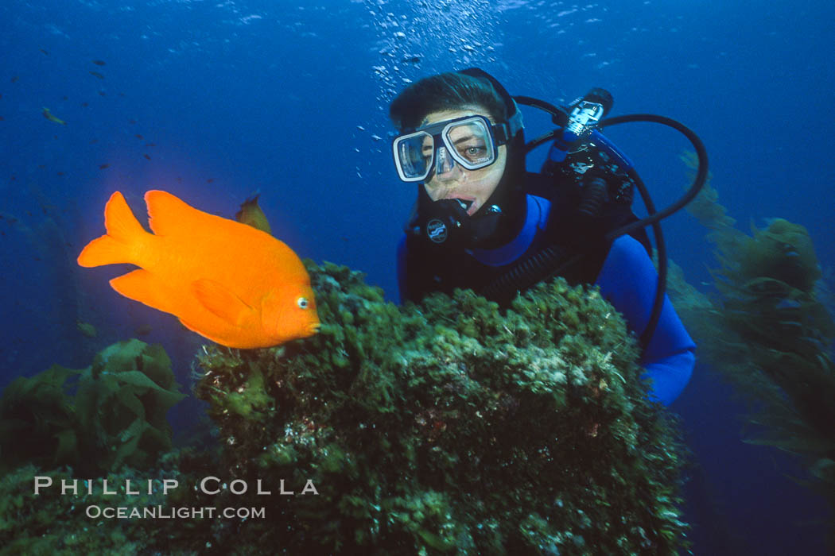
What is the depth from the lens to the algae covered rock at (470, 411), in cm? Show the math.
Edges: (210, 414), (668, 414)
Physical size across the line of sight ≈ 35.6 cm
Size in the image = 668 - 210 = 458 px
Focal length ≈ 610 px
Distance = focal length × physical size / size in the image = 610 × 35.6 / 458 = 47.4 cm
